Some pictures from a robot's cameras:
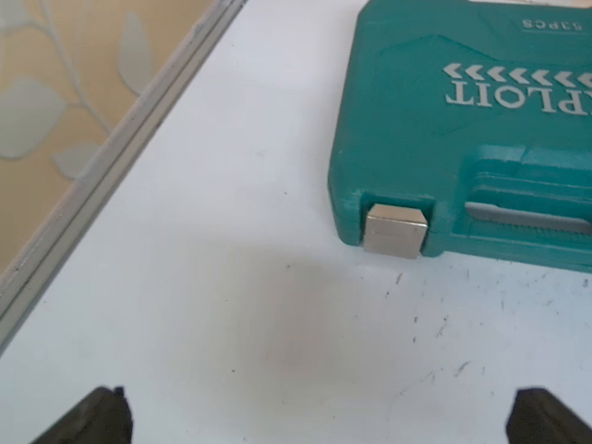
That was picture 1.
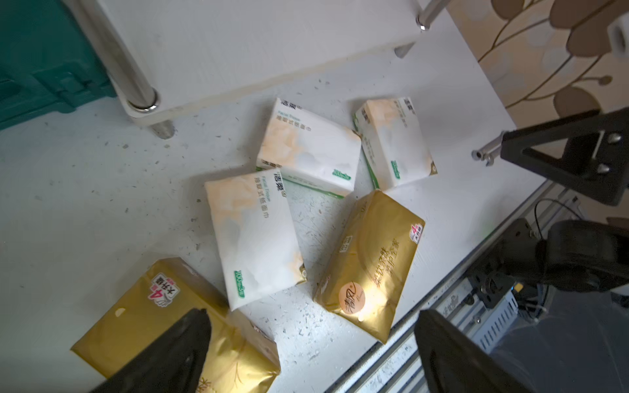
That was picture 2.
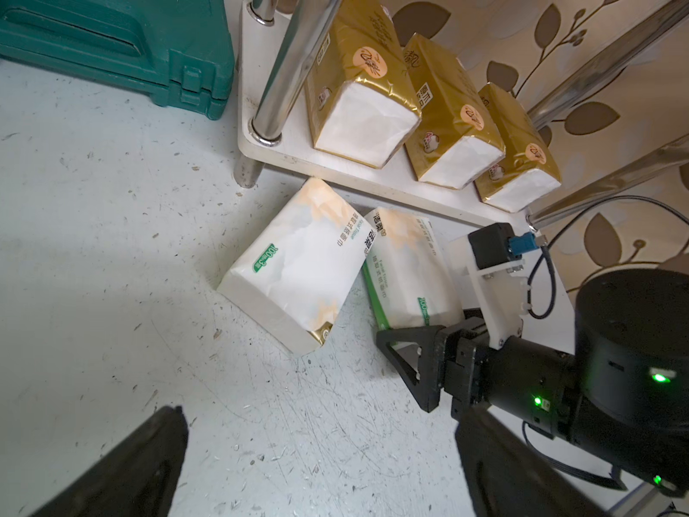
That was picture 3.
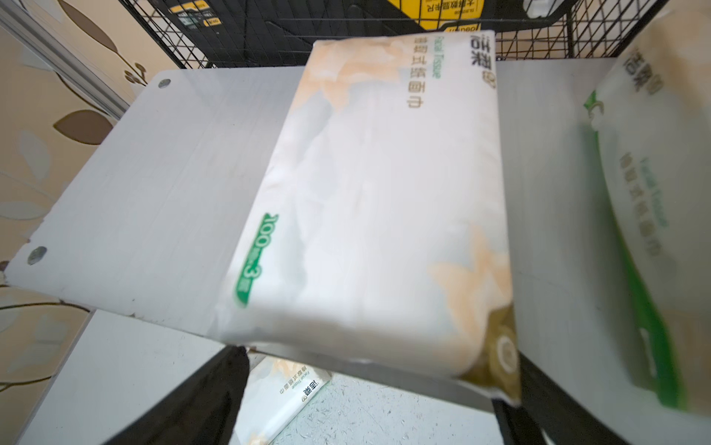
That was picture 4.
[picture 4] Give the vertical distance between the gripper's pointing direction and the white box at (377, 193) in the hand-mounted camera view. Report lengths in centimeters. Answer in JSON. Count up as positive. {"up_cm": 5.7}
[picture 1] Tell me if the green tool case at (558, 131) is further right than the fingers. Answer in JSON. {"answer": true}
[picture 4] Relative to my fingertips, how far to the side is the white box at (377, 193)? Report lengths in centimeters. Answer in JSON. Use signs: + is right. {"right_cm": 0.5}
